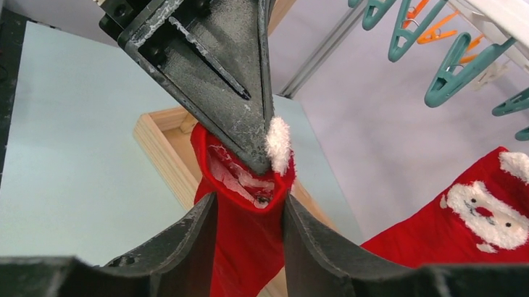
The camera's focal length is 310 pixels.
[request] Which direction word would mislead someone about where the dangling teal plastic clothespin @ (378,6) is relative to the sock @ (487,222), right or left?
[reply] Right
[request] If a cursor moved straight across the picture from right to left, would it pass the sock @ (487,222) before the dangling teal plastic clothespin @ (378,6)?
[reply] Yes
